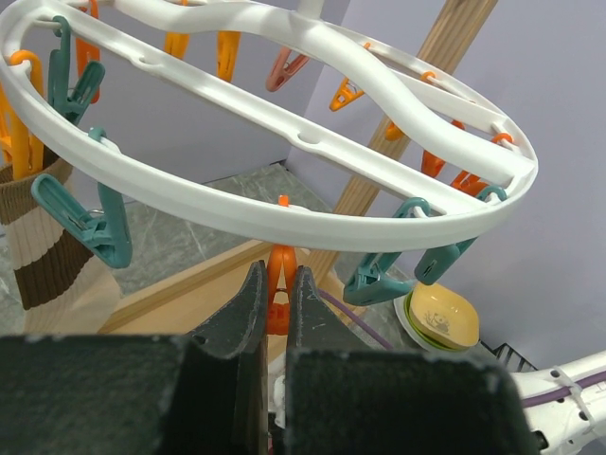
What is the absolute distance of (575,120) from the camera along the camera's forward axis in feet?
1.991

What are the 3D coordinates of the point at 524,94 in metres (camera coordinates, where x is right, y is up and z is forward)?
(0.388, 0.236, 0.640)

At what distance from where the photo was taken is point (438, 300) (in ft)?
2.553

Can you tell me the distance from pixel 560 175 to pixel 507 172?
548mm

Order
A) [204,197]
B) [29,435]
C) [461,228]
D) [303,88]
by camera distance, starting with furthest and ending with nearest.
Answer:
[303,88] → [461,228] → [204,197] → [29,435]

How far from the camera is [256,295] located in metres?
0.107

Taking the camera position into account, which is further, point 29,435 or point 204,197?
point 204,197

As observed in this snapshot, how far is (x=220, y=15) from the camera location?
0.749ft

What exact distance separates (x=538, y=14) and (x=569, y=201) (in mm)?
316

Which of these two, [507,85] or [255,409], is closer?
[255,409]

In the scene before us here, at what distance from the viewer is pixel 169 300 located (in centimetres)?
59.8

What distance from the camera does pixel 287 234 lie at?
0.427ft

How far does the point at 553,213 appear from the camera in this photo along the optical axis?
2.208ft

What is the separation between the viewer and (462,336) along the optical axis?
0.717 metres

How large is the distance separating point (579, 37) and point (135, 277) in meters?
0.804

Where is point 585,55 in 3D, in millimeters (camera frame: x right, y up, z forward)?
(441, 271, 570)

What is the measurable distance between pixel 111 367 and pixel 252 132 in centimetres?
86.9
